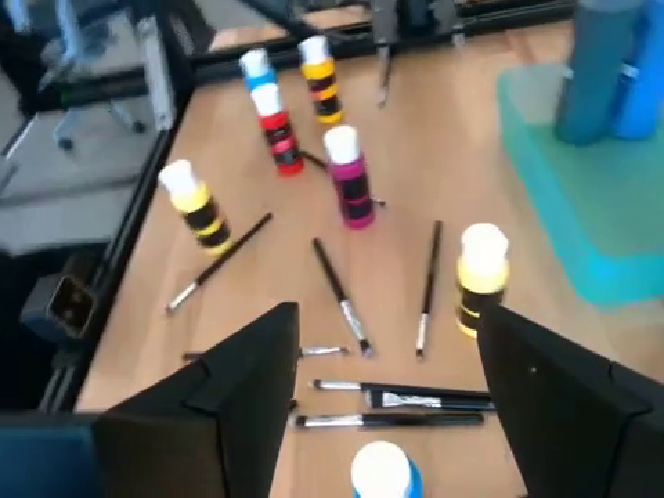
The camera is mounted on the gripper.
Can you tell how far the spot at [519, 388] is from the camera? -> 8.5 cm
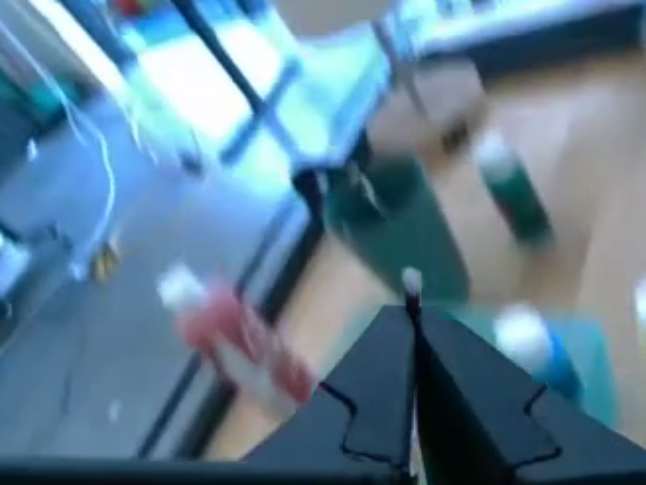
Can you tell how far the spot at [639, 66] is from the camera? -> 60.0 cm
